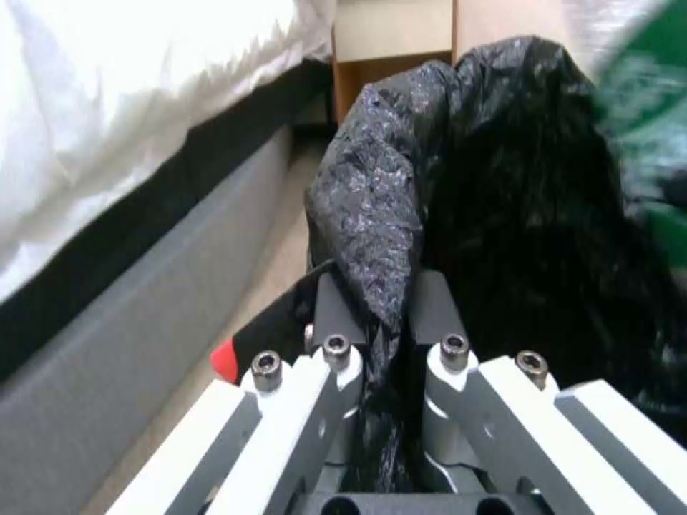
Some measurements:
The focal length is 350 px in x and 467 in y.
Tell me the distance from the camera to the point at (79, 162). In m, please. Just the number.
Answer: 0.392
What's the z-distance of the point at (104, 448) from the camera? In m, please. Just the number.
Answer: 0.493
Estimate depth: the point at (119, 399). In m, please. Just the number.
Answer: 0.504
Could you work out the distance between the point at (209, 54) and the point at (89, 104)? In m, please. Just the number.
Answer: 0.231
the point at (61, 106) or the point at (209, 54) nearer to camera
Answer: point at (61, 106)
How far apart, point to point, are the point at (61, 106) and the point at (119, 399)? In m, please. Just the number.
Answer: 0.307
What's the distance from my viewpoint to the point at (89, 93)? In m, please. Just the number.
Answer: 0.390
